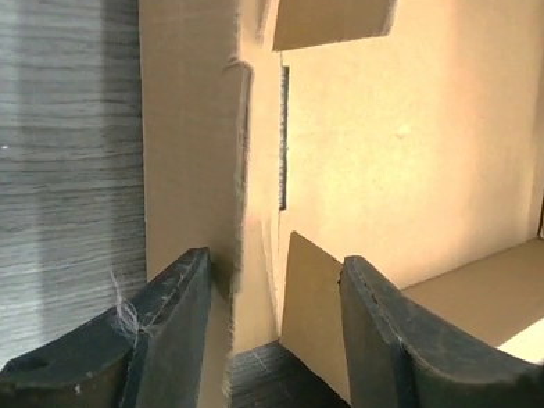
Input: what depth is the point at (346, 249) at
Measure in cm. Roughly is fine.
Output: 26
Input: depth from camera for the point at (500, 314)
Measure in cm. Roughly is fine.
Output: 28
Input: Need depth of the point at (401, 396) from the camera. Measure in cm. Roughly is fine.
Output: 7
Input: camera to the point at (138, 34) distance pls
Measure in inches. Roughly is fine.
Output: 7
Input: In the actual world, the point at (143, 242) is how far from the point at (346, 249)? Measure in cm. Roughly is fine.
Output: 11
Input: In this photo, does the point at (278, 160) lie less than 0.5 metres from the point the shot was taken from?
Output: yes
